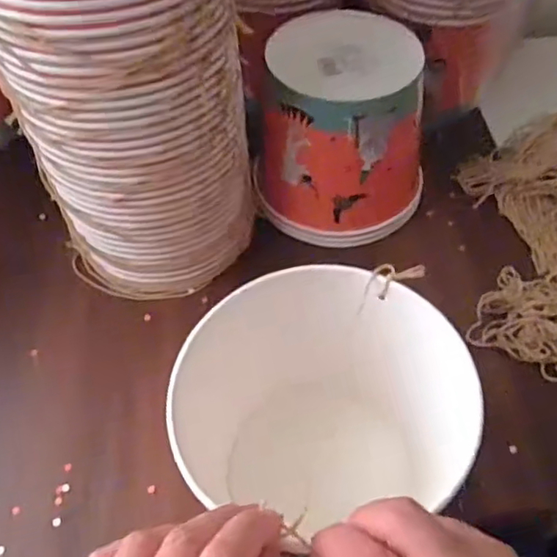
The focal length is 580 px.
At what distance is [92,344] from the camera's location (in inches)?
19.38

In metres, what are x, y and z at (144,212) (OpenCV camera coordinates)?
(-0.102, -0.050, 0.451)

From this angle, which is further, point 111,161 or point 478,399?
point 111,161

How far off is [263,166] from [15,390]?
10.98 inches

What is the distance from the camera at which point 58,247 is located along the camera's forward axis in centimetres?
55.5

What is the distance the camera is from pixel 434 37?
54.8 centimetres

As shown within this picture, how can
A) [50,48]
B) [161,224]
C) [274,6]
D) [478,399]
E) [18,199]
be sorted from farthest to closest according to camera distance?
[18,199]
[274,6]
[161,224]
[50,48]
[478,399]

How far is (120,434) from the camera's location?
448 millimetres

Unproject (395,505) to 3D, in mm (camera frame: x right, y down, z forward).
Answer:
(47, 91, 231)

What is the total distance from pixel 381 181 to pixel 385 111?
0.065m

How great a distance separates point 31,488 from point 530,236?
0.465 m

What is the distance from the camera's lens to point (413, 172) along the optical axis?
53.8 cm

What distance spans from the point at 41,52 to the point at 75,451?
0.904 ft

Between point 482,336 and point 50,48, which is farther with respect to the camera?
point 482,336

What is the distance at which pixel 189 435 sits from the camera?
15.25 inches

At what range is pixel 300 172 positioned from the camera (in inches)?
19.46

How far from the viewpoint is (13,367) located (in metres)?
0.484

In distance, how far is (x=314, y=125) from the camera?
45.5 cm

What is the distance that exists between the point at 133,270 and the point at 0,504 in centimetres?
19.7

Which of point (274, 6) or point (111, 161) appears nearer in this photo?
point (111, 161)

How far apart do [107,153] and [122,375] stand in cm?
17.8

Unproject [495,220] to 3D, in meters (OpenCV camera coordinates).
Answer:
(0.209, -0.056, 0.552)

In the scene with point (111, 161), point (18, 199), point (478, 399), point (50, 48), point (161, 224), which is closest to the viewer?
point (478, 399)
